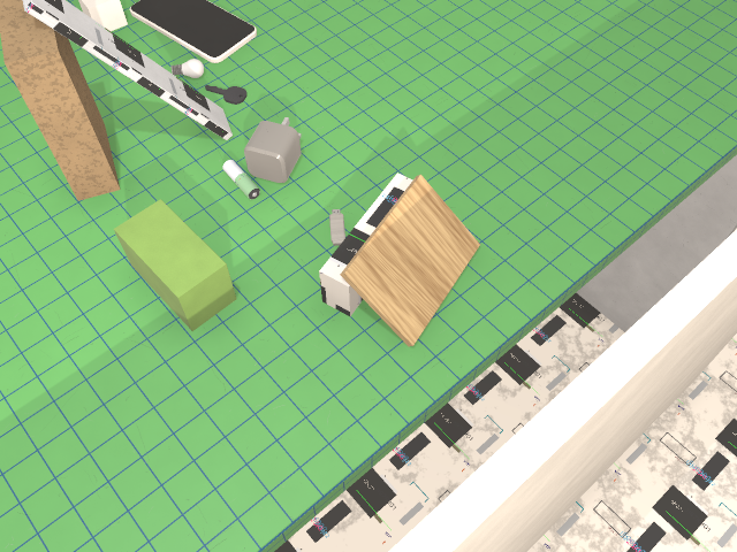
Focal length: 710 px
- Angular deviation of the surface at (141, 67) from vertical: 35°
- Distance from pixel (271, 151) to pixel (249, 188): 4 centimetres
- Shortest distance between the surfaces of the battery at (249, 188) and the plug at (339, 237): 8 centimetres
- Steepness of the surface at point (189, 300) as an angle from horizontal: 90°
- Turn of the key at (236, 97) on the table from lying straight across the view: 22°
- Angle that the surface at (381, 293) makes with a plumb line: 50°
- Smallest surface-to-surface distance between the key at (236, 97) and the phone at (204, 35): 4 centimetres
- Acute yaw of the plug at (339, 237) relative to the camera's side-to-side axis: 85°
